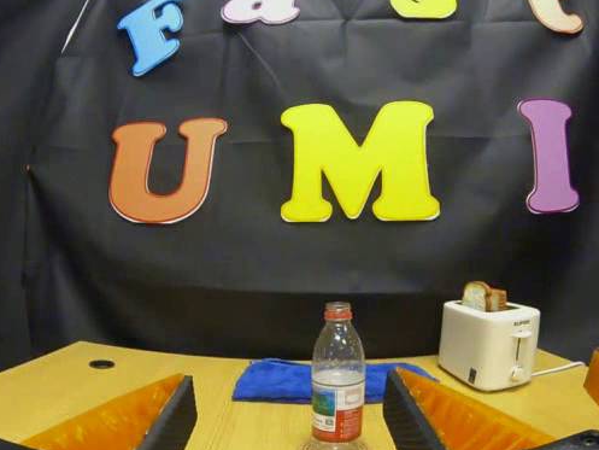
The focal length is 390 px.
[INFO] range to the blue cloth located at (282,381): 0.614 m
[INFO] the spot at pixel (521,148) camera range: 0.754 m
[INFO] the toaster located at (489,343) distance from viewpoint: 0.540 m
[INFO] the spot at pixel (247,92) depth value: 0.900 m
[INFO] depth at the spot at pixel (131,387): 0.573 m
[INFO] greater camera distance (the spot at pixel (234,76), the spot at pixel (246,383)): the spot at pixel (234,76)
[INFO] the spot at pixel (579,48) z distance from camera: 0.723 m
